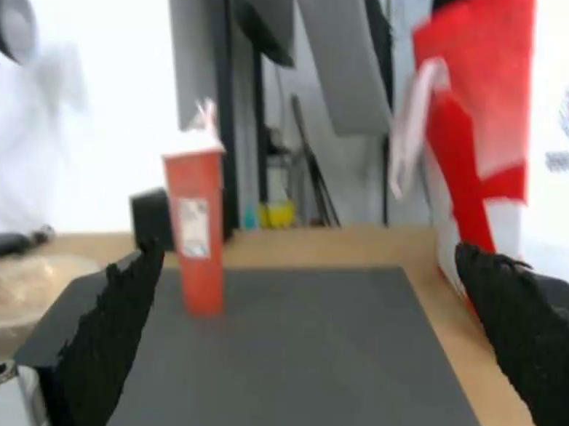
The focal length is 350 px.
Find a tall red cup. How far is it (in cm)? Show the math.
Position in the image: (192, 168)
Opposite edges: (173, 224), (221, 224)
Span in the image = 221 − 173 = 48 px
Actual span ≈ 6.6 cm
Depth = focal length × actual span ÷ span in the image = 350 × 6.6 ÷ 48 = 48.1 cm
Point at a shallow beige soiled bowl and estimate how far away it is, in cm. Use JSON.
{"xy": [1, 302], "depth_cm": 45.7}
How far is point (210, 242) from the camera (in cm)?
48.9
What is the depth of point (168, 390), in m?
0.368
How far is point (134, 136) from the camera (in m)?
0.952
